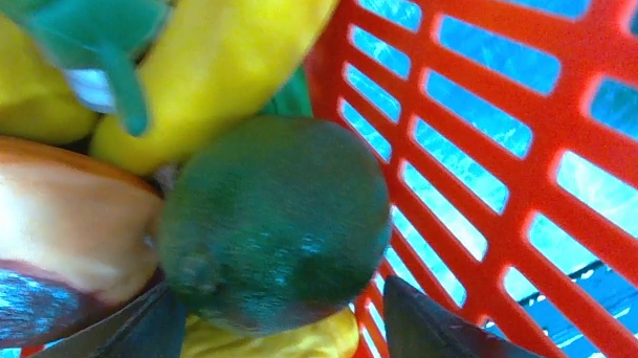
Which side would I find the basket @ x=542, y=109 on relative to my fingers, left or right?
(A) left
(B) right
B

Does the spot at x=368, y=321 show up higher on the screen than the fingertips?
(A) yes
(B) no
B

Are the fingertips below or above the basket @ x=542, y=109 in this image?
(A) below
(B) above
A

